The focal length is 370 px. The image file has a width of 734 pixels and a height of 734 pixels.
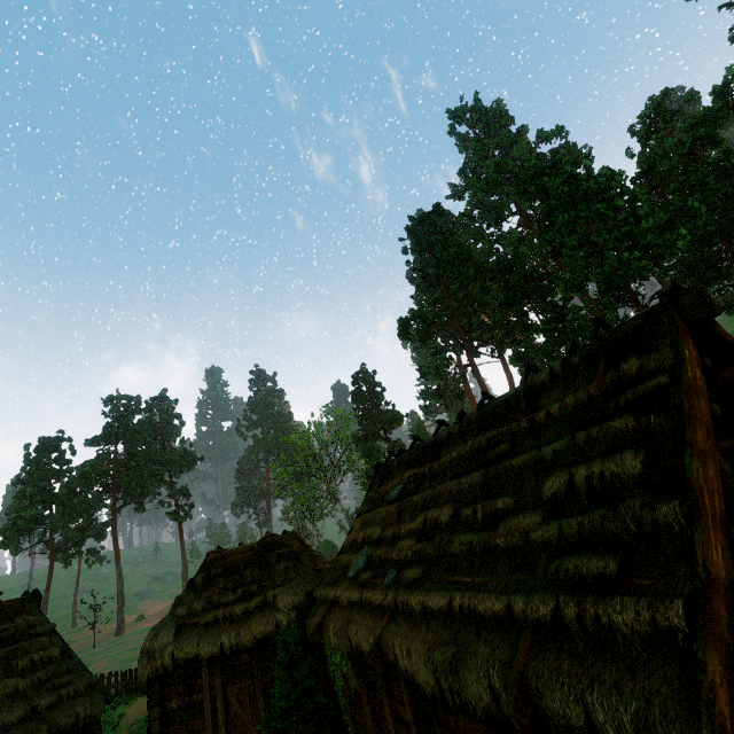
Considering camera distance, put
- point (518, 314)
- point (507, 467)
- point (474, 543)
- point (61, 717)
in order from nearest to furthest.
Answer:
1. point (474, 543)
2. point (507, 467)
3. point (61, 717)
4. point (518, 314)

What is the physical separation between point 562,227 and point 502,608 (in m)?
34.1

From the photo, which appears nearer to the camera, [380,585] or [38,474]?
[380,585]

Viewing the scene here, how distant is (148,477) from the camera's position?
58938 mm

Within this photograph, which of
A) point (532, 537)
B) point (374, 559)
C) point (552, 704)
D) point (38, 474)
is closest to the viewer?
point (552, 704)

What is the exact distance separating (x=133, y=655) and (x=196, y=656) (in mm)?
31716

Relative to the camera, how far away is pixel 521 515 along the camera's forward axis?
6227mm

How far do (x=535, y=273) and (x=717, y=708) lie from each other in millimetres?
35707

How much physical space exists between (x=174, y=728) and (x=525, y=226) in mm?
57330

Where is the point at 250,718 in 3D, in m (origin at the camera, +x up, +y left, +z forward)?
(-11.88, 3.94, 12.41)

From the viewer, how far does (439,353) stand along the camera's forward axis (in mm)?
45375

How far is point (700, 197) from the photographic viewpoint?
28.9 metres

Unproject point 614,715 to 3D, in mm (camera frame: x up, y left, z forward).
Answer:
(-3308, -2349, 3488)

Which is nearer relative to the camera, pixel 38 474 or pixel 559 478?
pixel 559 478

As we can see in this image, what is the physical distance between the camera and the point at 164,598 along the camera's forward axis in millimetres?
68812

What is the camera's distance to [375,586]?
9.34 m

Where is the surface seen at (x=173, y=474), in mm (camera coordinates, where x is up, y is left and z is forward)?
(-19631, 35378, 67188)

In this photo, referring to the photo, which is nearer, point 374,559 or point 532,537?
point 532,537

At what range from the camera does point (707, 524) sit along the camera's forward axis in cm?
385

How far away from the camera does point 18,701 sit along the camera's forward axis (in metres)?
12.7

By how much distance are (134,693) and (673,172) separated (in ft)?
183

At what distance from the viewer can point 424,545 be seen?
8250 mm

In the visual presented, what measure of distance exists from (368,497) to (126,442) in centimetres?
6486
